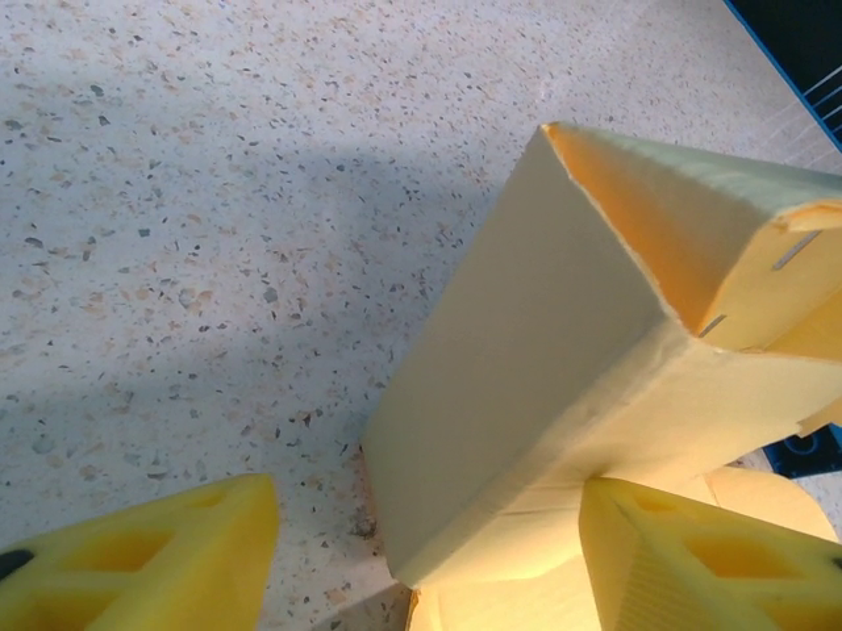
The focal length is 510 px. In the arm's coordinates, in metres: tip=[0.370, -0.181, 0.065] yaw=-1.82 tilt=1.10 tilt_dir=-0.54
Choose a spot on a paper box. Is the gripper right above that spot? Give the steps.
Paper box: pixel (526, 355)
Where the gripper would land: (331, 539)
Error right in the image ≈ 0.003 m
Error up in the image ≈ 0.018 m
Image right, in the arm's axes = (cos(yaw), sin(yaw)) = (cos(-1.82), sin(-1.82)) = (-0.247, -0.969)
Image up, in the arm's axes = (-sin(yaw), cos(yaw)) = (0.969, -0.247)
Move = error right × image right + error up × image up = 0.003 × (-0.247, -0.969) + 0.018 × (0.969, -0.247) = (0.017, -0.007) m
Goal = tip + move = (0.370, -0.181) + (0.017, -0.007) = (0.387, -0.188) m
Length of the move = √(0.017² + (-0.007)²) = 0.018 m
Lined up (within 0.02 m)? 0.018 < 0.02, so yes
